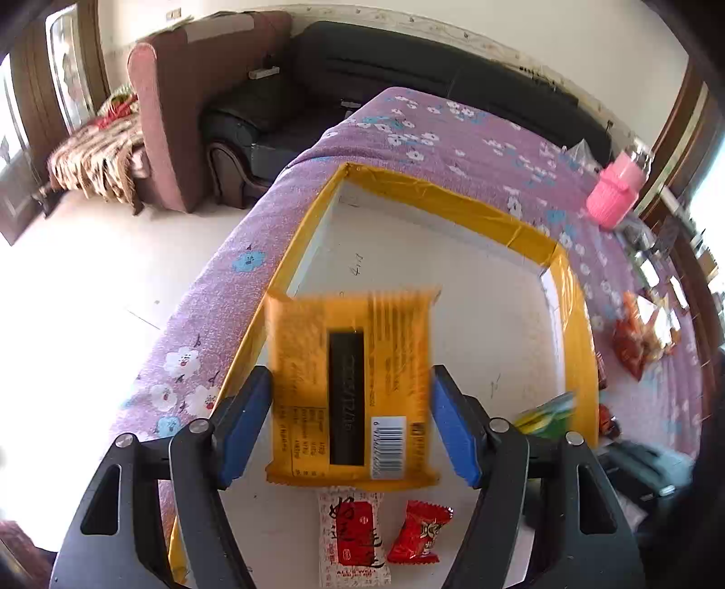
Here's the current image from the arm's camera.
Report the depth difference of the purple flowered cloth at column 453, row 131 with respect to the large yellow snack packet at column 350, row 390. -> ~27.4 cm
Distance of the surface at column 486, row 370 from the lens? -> ~17.4 cm
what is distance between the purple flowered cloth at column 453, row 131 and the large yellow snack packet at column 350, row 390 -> ~45.2 cm
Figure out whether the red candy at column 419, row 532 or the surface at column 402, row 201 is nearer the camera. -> the red candy at column 419, row 532
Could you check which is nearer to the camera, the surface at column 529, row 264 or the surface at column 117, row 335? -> the surface at column 529, row 264
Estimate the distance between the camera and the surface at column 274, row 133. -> ~97.6 cm
